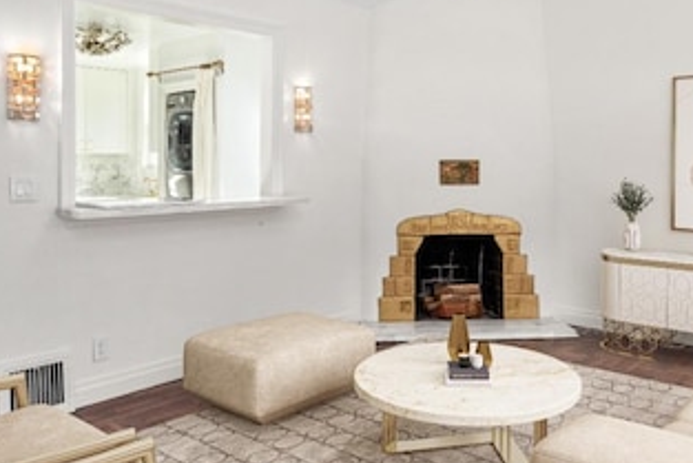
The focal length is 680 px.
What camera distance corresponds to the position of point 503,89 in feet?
18.3

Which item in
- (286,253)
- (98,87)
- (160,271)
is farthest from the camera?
(98,87)

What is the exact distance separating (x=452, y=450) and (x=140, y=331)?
204cm

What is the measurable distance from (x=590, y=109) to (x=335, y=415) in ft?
10.9

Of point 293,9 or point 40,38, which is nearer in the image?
point 40,38

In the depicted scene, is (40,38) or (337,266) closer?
(40,38)

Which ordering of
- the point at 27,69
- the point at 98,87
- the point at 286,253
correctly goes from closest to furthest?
the point at 27,69 → the point at 286,253 → the point at 98,87

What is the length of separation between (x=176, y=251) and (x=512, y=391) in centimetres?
244

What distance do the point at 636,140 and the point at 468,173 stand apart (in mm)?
1319

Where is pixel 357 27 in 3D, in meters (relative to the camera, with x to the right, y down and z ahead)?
(0.09, -1.72, 5.60)

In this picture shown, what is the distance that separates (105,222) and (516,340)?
3.15 metres

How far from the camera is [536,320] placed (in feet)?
18.7

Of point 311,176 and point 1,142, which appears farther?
point 311,176

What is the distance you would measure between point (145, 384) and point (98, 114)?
4.21 metres

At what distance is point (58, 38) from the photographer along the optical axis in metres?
3.62

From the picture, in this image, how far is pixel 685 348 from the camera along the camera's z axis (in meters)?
5.12

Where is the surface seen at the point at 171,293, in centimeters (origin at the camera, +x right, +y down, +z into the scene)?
(-112, 39, 438)

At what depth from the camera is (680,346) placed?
16.9 feet

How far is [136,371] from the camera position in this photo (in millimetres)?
4172

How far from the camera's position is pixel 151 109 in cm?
748

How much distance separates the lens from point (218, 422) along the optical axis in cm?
359

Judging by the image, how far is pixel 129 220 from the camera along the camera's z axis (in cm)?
407

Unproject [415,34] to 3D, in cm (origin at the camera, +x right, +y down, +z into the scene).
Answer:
(58, -166, 561)
